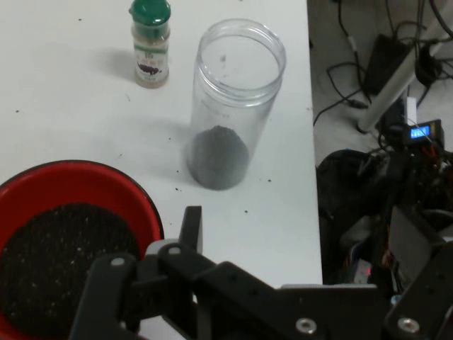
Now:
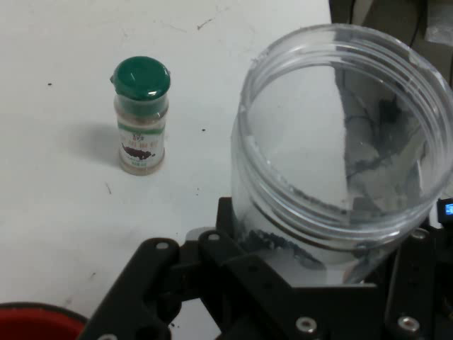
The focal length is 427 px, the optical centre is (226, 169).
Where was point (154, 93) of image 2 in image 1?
[159, 20]
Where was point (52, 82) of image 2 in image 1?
[82, 18]
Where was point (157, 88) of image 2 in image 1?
[161, 17]
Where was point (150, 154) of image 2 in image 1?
[158, 70]
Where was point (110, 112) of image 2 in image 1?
[127, 40]
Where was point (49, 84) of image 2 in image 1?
[80, 20]
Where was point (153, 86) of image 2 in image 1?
[159, 15]
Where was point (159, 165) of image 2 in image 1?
[165, 81]
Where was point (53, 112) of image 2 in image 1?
[84, 40]
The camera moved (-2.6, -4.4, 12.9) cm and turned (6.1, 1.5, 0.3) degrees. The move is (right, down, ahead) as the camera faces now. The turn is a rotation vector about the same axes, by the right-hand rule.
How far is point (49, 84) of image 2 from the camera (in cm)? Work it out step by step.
Same point in image 1: (80, 20)
Lens distortion: small
Without the rotation = (80, 20) rotated by (-6.1, -1.5, -0.3) degrees = (71, 69)
Shift in x = 71 - 49 = 22 px
Pixels from centre = 71 - 226 = -155 px
Depth = (focal length * move right - pixels from centre * move ahead) / shift = (427 * (-2.6) - (-155) * 12.9) / 22 = (-1110.2 - (-1999.5)) / 22 = 889.3 / 22 = 40.4 cm
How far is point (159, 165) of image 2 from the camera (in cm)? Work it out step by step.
Same point in image 1: (165, 81)
Lens distortion: small
Without the rotation = (165, 81) rotated by (-6.1, -1.5, -0.3) degrees = (154, 128)
Shift in y = 128 - 165 = -37 px
Pixels from centre = 128 - 169 = -41 px
Depth = (focal length * move down - pixels from centre * move ahead) / shift = (427 * (-4.4) - (-41) * 12.9) / (-37) = (-1878.8 - (-528.9)) / (-37) = -1349.9 / (-37) = 36.5 cm
